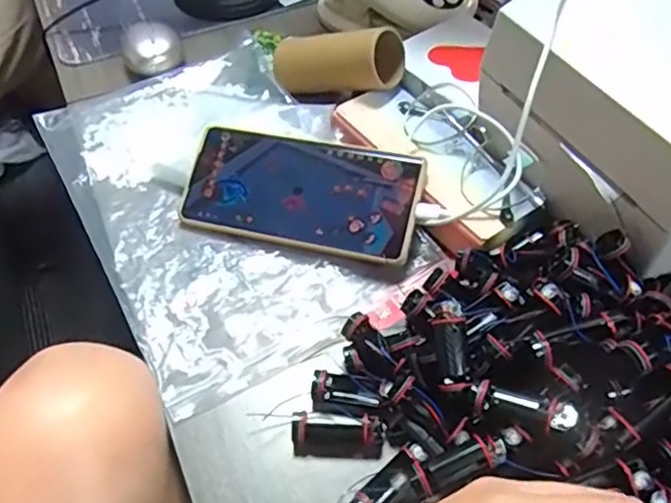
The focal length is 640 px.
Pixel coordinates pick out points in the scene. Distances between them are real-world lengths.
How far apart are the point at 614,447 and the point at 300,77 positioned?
0.342 meters

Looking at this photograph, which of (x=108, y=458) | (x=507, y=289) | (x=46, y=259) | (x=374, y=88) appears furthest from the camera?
(x=46, y=259)

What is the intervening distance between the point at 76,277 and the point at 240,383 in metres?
1.092

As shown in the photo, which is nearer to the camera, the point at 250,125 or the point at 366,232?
the point at 366,232

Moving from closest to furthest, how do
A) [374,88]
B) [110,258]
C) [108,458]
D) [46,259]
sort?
1. [108,458]
2. [110,258]
3. [374,88]
4. [46,259]

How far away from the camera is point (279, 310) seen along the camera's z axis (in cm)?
40.4

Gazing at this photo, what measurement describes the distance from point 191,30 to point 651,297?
0.459 metres

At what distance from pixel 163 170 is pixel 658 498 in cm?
36.6

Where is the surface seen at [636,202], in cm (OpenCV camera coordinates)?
(16.2, -2.6, 34.4)

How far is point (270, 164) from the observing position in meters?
0.445

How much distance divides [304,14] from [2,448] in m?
0.471

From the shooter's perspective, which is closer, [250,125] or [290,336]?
[290,336]

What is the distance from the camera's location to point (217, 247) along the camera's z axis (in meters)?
0.437

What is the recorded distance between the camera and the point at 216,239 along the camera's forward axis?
0.440 metres

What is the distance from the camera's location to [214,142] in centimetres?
46.0

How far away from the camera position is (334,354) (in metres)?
0.381

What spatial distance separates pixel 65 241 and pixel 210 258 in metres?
0.998

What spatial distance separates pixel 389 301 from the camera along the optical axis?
15.86 inches

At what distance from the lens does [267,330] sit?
0.395m

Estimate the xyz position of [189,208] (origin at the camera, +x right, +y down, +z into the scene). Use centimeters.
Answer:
(-10.3, -3.0, 44.7)

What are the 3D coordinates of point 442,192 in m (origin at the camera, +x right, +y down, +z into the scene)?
(0.072, -0.039, 0.425)

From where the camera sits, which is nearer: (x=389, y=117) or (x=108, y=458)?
(x=108, y=458)

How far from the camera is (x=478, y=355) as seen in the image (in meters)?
0.341
